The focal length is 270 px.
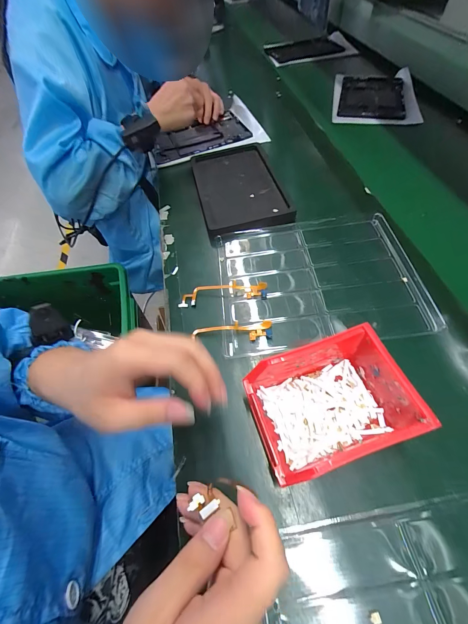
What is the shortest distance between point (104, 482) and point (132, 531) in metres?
0.070

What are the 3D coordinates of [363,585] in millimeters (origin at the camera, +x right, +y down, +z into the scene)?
(108, 228, 224)

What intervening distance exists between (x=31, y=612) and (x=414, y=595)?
294mm

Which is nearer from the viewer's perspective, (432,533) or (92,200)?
(432,533)

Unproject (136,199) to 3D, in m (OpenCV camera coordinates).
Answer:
(-0.270, -0.312, 0.742)

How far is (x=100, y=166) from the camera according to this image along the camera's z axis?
1.697ft

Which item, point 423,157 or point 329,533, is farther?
point 423,157

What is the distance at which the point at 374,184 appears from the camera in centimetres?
79.2

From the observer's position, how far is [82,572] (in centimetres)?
26.6

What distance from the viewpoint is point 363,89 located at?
0.779 metres

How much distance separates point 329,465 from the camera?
21.2 centimetres

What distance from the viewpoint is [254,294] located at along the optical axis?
38.7cm

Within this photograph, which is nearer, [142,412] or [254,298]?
[142,412]

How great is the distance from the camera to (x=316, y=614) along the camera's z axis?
0.715ft

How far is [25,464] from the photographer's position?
24.5 centimetres

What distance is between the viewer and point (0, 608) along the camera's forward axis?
0.179 meters

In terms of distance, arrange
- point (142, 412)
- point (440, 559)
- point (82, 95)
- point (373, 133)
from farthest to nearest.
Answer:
point (373, 133)
point (82, 95)
point (440, 559)
point (142, 412)

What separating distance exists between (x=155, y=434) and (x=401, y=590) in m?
0.345

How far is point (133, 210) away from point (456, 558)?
2.778 feet

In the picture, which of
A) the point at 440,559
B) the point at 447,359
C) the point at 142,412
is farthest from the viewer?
the point at 447,359

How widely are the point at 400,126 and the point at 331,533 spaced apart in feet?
2.788

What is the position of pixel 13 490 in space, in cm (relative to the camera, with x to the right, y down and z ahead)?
(-19.0, 15.4, 23.2)

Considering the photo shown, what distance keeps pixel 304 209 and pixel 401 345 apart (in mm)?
274
